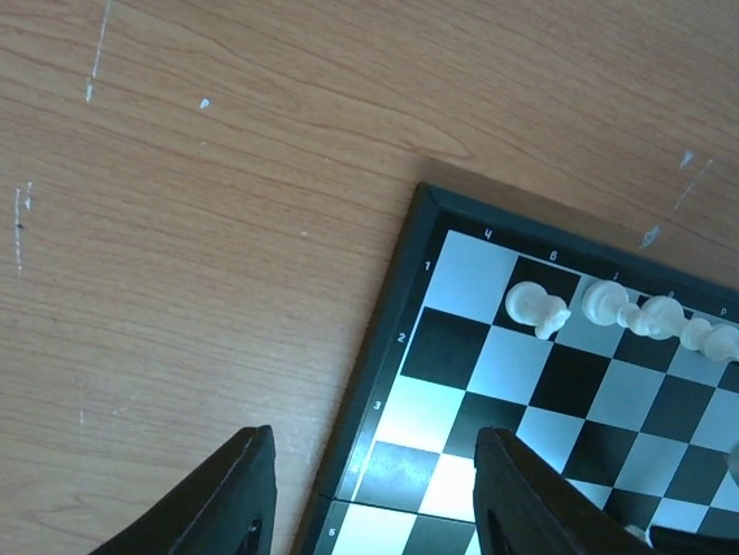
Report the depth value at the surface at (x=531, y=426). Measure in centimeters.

23.2

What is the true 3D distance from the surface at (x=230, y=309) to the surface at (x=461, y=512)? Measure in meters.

0.142

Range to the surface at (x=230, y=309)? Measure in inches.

8.3

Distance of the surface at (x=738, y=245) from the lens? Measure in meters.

0.247

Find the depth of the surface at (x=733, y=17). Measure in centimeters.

21.8

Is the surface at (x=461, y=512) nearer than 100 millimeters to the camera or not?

no

